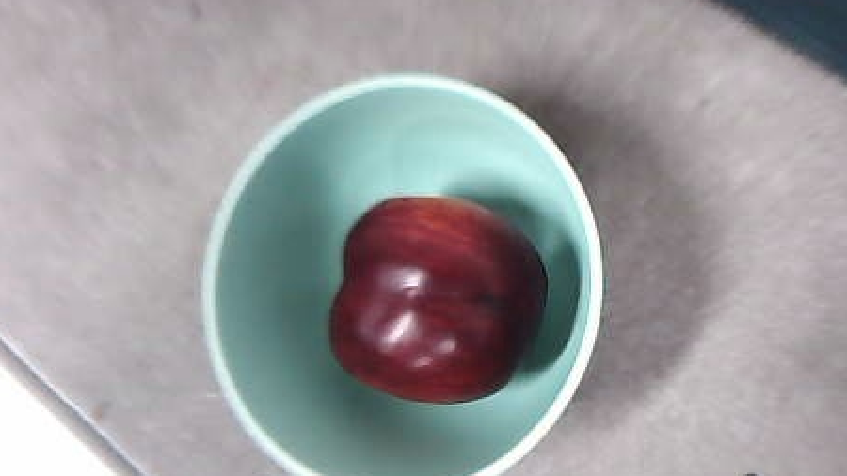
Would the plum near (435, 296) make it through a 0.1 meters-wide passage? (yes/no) yes
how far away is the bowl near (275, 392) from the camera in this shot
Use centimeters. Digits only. 26.6
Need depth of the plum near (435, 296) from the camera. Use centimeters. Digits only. 23.3
